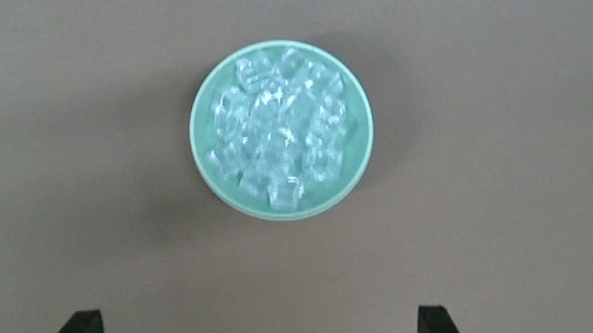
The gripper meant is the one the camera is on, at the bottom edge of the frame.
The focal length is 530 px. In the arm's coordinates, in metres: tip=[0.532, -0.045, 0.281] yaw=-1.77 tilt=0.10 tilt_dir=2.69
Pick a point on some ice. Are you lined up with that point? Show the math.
Ice: at (282, 130)
Spot straight below the gripper: (287, 134)
Error right in the picture ~ -0.004 m
Error up in the picture ~ 0.003 m
Picture right, in the arm's axes = (cos(yaw), sin(yaw)) = (cos(-1.77), sin(-1.77)) = (-0.198, -0.980)
Picture up, in the arm's axes = (-sin(yaw), cos(yaw)) = (0.980, -0.198)
Move = error right * picture right + error up * picture up = -0.004 * (-0.198, -0.980) + 0.003 * (0.980, -0.198) = (0.004, 0.003) m
New position = tip + move = (0.532, -0.045) + (0.004, 0.003) = (0.536, -0.042) m
Length of the move = sqrt(0.004**2 + 0.003**2) = 0.005 m
Lined up (within 0.02 m)? 0.005 < 0.02, so yes
